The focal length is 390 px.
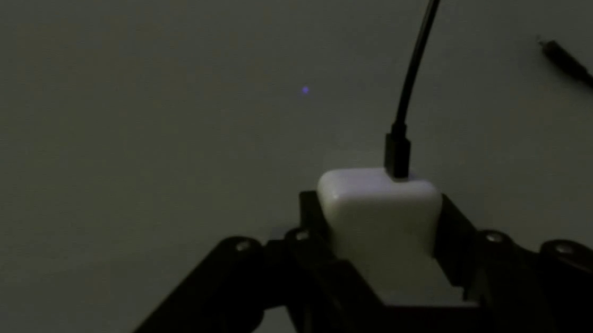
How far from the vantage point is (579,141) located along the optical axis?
6.83 inches

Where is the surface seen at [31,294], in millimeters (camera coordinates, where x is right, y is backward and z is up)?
(-151, -225, -73)

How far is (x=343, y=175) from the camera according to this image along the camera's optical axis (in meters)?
0.158

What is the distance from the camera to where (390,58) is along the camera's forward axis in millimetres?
178

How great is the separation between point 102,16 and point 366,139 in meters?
0.140

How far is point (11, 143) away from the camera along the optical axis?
0.684 feet

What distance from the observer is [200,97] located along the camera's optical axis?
19.3cm

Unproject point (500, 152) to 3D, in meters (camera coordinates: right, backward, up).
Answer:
(0.095, -0.179, 0.007)

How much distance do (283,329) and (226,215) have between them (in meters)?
0.071

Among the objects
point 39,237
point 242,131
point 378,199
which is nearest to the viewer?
point 378,199

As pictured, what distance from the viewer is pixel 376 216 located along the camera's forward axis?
14.7cm

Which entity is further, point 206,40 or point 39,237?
point 39,237

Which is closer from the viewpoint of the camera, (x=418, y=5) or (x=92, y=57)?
(x=418, y=5)

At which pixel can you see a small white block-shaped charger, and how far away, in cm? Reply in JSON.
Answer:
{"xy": [383, 214], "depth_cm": 14.7}

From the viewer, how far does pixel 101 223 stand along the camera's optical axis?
21.2 centimetres

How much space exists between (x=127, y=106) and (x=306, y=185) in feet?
0.322

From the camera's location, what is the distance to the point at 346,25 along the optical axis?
0.583ft

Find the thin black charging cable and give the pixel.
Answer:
(417, 50)

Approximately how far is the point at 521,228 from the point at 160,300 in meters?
0.192
